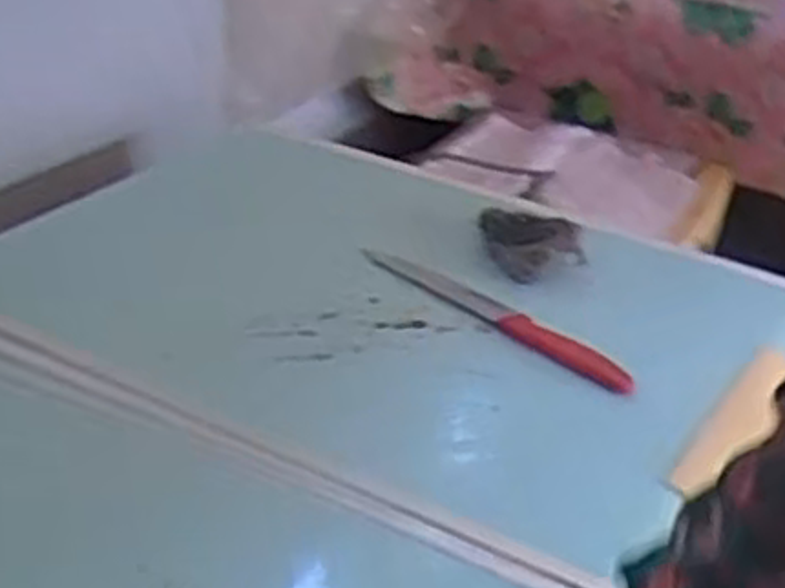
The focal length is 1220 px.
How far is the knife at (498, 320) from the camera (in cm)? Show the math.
Edges: (364, 248), (634, 392)
Actual span parallel to the image plane: about 20.6 cm
Span in the image = sqrt((634 - 364)^2 + (392 - 248)^2) = 306 px
Depth = focal length * actual span / span in the image = 1220 * 20.6 / 306 = 82.1 cm
